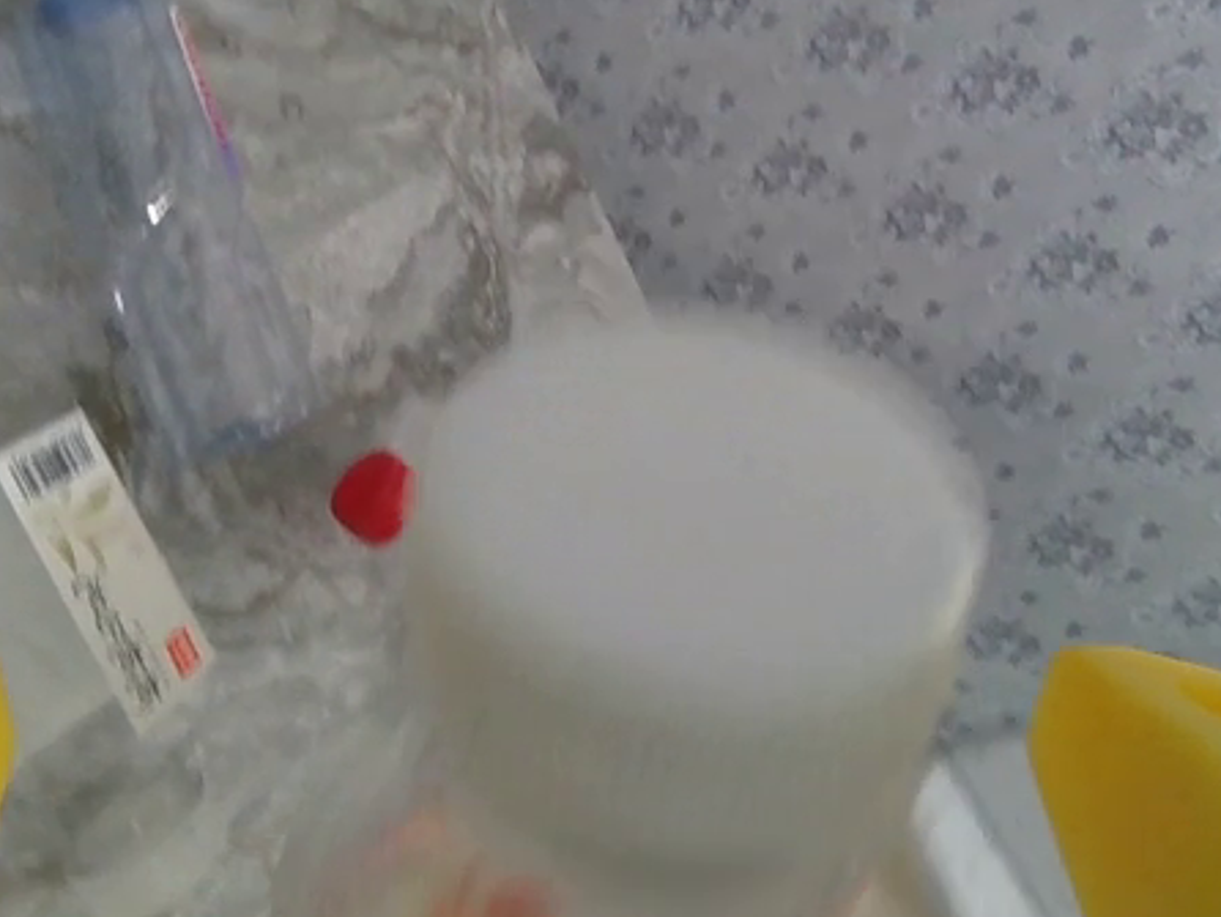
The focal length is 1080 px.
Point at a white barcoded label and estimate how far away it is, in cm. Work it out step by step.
Location: (110, 573)
Opposite edges: (33, 433), (177, 697)
Span in the image = √((177 - 33)² + (697 - 433)²) = 301 px
True span ≈ 8.0 cm
Depth = focal length · true span / span in the image = 1080 · 8.0 / 301 = 28.7 cm
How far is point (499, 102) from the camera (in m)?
0.615
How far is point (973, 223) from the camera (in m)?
0.642
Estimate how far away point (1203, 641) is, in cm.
65.5
